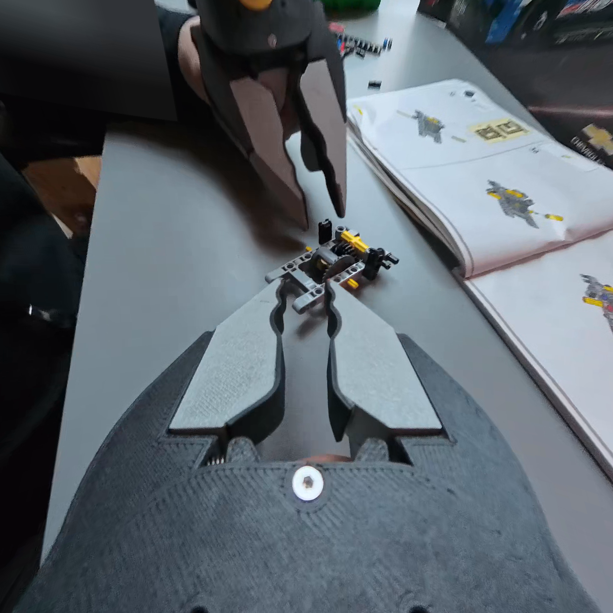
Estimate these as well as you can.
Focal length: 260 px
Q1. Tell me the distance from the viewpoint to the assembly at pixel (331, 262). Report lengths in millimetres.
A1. About 178 mm from the camera.

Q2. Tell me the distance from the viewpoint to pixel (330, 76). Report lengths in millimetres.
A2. About 178 mm from the camera.

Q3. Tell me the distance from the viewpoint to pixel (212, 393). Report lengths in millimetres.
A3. About 72 mm from the camera.

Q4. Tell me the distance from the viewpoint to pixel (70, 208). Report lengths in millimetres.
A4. About 878 mm from the camera.

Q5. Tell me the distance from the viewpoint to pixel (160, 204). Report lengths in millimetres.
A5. About 230 mm from the camera.

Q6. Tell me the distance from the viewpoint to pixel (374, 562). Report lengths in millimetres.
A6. About 41 mm from the camera.

